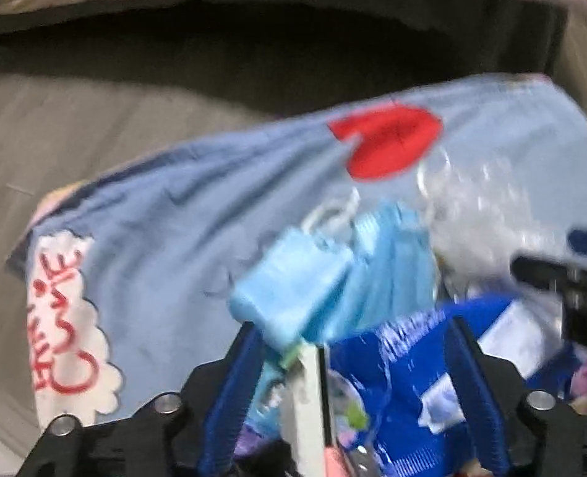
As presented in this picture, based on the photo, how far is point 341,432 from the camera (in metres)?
0.133

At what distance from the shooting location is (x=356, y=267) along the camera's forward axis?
19.2cm

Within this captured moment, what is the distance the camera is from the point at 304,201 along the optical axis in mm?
253

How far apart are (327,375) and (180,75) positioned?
67.9 cm

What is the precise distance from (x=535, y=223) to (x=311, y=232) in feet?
0.465

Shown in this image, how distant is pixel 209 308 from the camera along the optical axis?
0.229 metres

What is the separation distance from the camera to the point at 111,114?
640 mm

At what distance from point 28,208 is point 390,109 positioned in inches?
24.64

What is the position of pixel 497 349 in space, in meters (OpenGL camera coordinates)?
(0.091, -0.052, -0.151)

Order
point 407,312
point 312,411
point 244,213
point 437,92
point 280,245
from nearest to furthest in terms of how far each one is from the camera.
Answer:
point 312,411 → point 407,312 → point 280,245 → point 244,213 → point 437,92

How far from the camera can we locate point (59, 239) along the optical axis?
9.87 inches

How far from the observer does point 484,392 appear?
0.075m

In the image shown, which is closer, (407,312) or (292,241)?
(407,312)

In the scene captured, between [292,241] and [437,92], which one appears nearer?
[292,241]

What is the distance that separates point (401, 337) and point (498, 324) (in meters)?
0.051

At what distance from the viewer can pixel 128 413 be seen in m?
0.199

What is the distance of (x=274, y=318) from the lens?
0.183m

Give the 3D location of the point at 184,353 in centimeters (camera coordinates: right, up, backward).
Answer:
(-6.7, -6.8, -21.6)

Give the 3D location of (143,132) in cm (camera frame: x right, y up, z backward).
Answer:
(-26.7, 18.0, -61.2)

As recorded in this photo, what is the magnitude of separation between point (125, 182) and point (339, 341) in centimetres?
20.1

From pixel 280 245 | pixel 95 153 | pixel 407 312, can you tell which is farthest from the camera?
pixel 95 153

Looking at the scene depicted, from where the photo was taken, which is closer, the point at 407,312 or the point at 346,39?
the point at 407,312

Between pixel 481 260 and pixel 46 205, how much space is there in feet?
1.067
